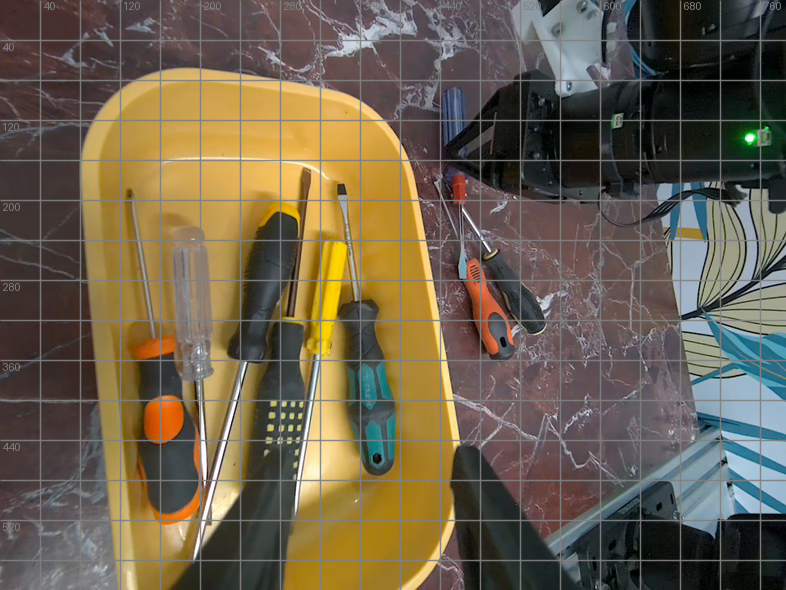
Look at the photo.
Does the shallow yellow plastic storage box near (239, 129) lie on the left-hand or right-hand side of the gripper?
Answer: To reach the shallow yellow plastic storage box near (239, 129), the hand has to go left.
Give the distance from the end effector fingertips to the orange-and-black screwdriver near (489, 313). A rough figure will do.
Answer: The orange-and-black screwdriver near (489, 313) is located 24 cm from the end effector's fingertips.
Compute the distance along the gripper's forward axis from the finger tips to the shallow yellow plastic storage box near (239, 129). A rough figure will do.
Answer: Depth-wise, along the approach, the shallow yellow plastic storage box near (239, 129) lies in front of the fingers by 16 cm.
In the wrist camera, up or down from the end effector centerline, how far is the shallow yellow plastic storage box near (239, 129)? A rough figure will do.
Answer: In tool coordinates, the vertical delta from the gripper's pointing axis to the shallow yellow plastic storage box near (239, 129) is 4 cm up.
